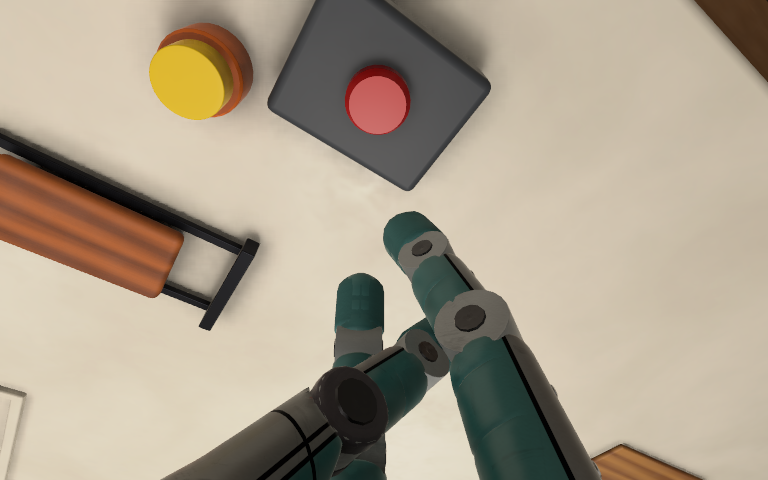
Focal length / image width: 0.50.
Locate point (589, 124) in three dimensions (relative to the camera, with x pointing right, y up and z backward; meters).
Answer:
(0.200, 0.112, -0.385)

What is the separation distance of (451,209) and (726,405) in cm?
63.6

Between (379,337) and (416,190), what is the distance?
0.324 metres

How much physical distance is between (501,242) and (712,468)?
775 mm

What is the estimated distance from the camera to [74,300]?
1.715 ft

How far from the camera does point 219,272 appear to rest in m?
0.495

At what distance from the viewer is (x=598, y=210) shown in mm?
442

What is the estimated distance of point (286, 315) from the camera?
0.540 meters

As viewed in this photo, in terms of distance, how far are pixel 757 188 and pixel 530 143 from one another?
0.261m

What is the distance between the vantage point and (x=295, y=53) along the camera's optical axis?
0.302 metres

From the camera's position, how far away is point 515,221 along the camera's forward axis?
0.451 meters

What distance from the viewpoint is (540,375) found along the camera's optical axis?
64 mm

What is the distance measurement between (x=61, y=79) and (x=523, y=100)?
42.4cm

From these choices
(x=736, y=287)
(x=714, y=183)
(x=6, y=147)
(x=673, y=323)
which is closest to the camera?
(x=6, y=147)

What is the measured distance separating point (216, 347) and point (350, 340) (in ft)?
1.759

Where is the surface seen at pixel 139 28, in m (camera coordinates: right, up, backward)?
(-0.207, 0.179, -0.336)

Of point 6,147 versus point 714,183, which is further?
point 714,183

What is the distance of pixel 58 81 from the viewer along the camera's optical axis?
1.183ft

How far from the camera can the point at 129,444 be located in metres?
0.743

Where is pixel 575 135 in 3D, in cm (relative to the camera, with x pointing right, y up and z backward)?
(18.9, 10.3, -39.1)

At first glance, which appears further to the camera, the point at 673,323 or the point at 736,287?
the point at 673,323

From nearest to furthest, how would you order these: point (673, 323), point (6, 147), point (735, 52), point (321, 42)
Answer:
point (321, 42), point (735, 52), point (6, 147), point (673, 323)

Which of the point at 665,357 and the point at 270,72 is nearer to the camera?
the point at 270,72
